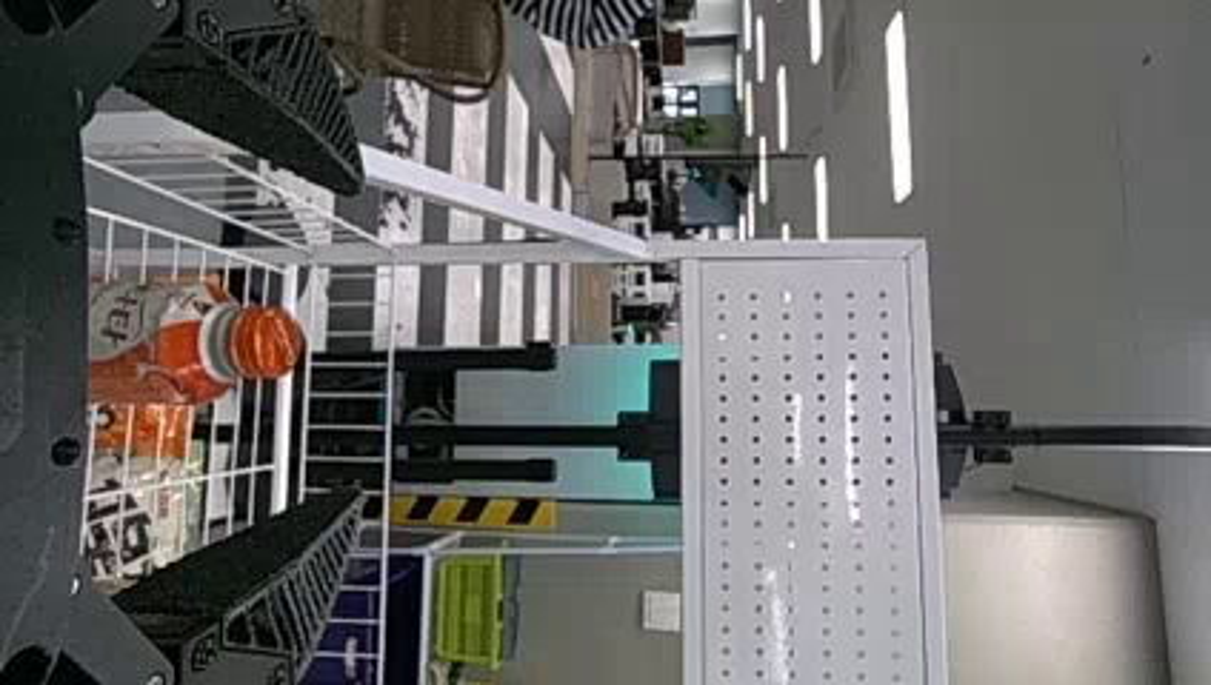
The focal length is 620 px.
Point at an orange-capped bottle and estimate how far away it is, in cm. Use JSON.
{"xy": [178, 341], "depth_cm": 30.2}
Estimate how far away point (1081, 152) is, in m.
2.318
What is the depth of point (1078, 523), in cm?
190.0
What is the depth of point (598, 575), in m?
2.080
